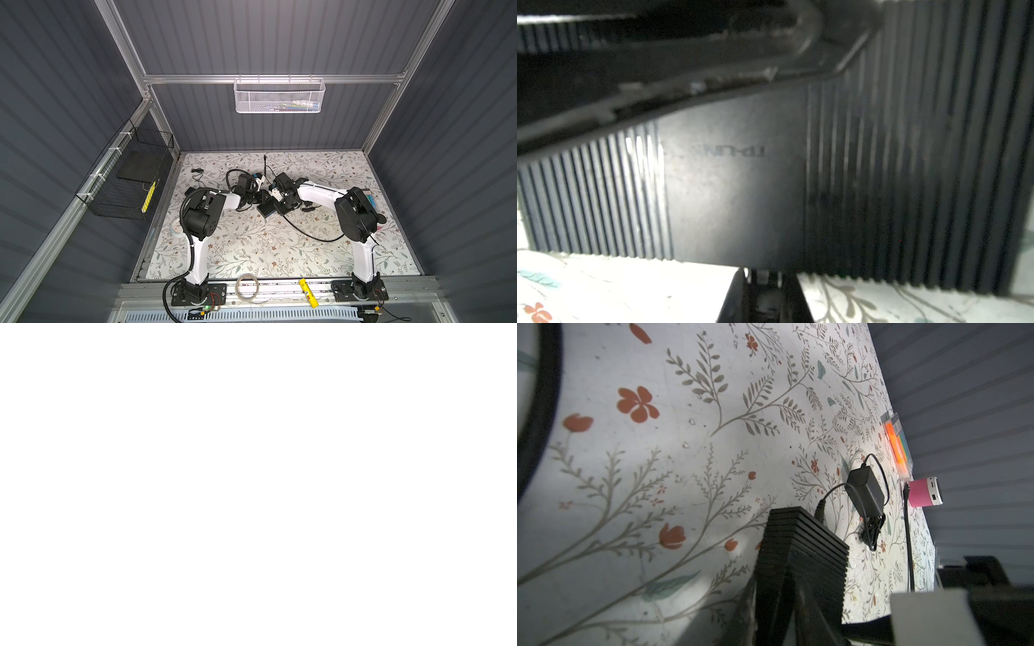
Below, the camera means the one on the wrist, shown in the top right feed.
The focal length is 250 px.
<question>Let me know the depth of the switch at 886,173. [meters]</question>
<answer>0.061</answer>
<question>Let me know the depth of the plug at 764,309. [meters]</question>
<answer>0.085</answer>
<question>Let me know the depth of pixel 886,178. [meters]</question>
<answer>0.062</answer>
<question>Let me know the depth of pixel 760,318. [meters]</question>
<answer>0.085</answer>
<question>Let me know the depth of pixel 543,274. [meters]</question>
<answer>0.123</answer>
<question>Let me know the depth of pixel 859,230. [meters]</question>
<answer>0.067</answer>
